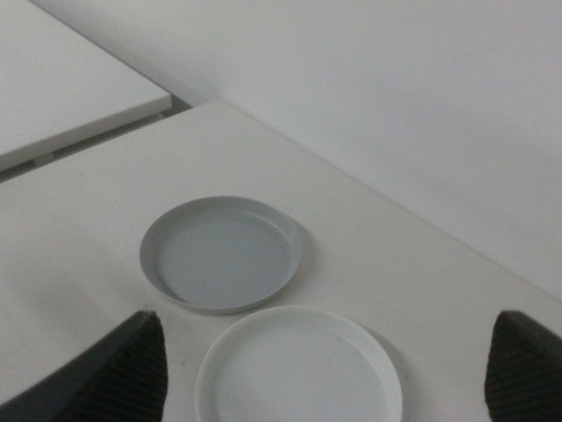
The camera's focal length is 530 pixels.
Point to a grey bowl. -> (221,253)
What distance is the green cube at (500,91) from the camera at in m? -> not in frame
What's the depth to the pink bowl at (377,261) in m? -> not visible
